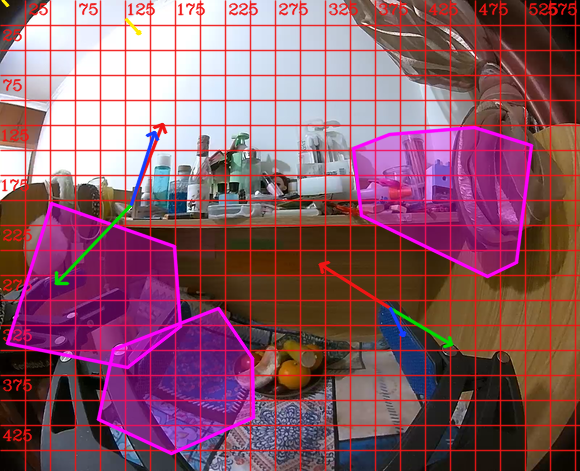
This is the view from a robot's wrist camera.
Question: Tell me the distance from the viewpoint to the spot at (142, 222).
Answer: 39.2 cm

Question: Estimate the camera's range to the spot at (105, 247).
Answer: 43.3 cm

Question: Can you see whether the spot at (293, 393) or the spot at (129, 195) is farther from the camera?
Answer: The spot at (129, 195)

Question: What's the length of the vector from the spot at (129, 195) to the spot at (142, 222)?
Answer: 21.4 cm

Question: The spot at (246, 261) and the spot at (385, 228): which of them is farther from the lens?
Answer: The spot at (246, 261)

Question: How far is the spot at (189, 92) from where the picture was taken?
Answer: 60.1 cm

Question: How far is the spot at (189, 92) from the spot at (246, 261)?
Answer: 60.9 cm

